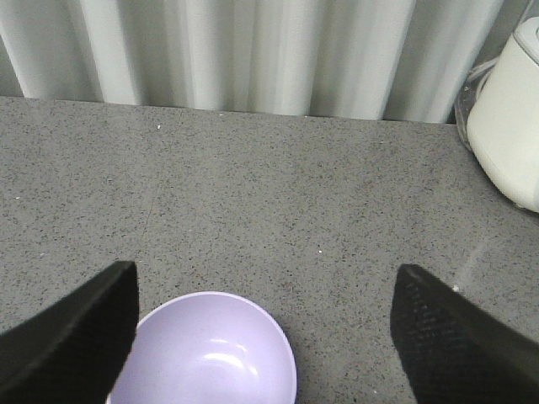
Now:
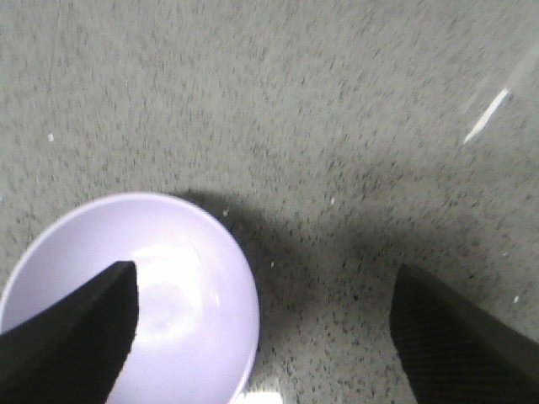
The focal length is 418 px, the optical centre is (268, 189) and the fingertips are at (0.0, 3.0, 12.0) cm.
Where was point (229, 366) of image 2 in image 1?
out of view
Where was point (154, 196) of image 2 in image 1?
[220, 293]
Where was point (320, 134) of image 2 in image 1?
[329, 280]
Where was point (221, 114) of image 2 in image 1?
[262, 259]
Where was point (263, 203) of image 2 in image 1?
[289, 322]
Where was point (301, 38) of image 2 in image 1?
[318, 219]
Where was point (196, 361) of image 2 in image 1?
out of view
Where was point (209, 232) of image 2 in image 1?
[258, 325]
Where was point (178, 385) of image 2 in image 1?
out of view
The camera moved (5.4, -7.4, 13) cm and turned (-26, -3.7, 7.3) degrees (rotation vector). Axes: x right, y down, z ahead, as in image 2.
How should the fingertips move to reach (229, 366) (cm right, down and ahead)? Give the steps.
In image 1: out of view, so can't triangulate
Depth by eye ≈ 22.1 cm
Right of the camera = (x - centre x) × depth / focal length = (229 - 268) × 22.1 / 418 = -2.1 cm
Down from the camera = (y - centre y) × depth / focal length = (366 - 189) × 22.1 / 418 = 9.4 cm
From the fingertips = (right, down, depth) - fingertips = (-2.1, 9.4, 22.1) - (0.0, 3.0, 12.0) = (-2.1, 6.4, 10.1) cm
Between the fingers? no
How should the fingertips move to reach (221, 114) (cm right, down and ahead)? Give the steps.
In image 1: (262, 259)
Lens distortion: small
Without the rotation = (262, 259) rotated by (26, 3.7, -7.3) degrees = (286, 64)
Disparity in x = 286 - 221 = 65 px
Pixels from centre = 286 - 268 = 18 px
Depth = (focal length × move right - pixels from centre × move ahead) / disparity = (418 × 5.4 - 18 × 13) / 65 = (2257.2 - 234) / 65 = 2023.2 / 65 = 31.1 cm
Right of the camera = (x - centre x) × depth / focal length = (221 - 268) × 31.1 / 418 = -3.5 cm
Down from the camera = (y - centre y) × depth / focal length = (114 - 189) × 31.1 / 418 = -5.6 cm
From the fingertips = (right, down, depth) - fingertips = (-3.5, -5.6, 31.1) - (0.0, 3.0, 12.0) = (-3.5, -8.6, 19.1) cm
Between the fingers? no
